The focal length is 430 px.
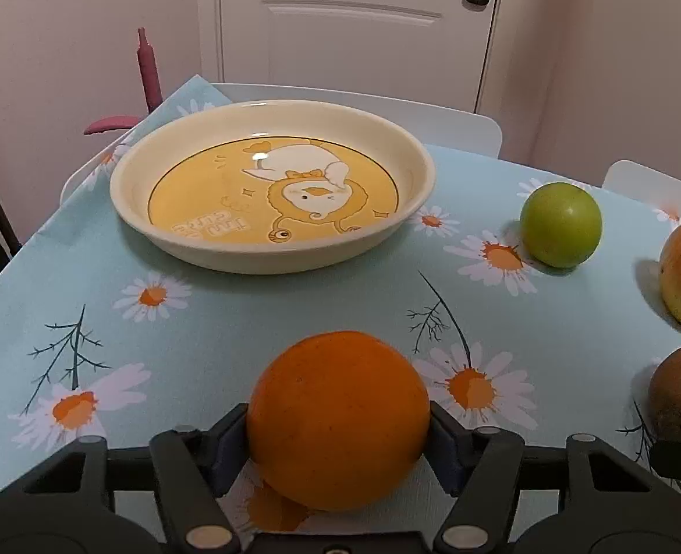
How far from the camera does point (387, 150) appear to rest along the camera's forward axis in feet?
1.002

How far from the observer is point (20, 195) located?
62.5cm

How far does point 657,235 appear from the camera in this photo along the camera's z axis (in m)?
0.299

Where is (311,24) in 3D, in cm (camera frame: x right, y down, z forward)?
(-7.9, -71.1, 107.3)

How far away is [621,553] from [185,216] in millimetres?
263

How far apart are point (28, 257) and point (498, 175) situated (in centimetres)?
34.0

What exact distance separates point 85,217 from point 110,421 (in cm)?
14.0

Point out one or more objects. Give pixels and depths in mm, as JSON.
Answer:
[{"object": "empty plate", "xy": [202, 254], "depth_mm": 198}]

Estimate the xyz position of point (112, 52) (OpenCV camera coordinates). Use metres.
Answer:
(-0.502, -0.511, 0.779)

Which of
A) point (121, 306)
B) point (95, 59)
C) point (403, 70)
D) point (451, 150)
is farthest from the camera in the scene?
point (403, 70)

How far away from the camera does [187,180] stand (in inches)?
11.25

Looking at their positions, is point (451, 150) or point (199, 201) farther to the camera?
point (451, 150)

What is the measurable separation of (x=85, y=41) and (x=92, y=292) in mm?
783

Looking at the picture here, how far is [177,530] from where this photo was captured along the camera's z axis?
0.058 m

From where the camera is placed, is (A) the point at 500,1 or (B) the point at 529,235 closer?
(B) the point at 529,235

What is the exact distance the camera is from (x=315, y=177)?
0.296m

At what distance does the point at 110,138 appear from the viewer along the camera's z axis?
34.15 inches

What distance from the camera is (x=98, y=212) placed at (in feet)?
0.795
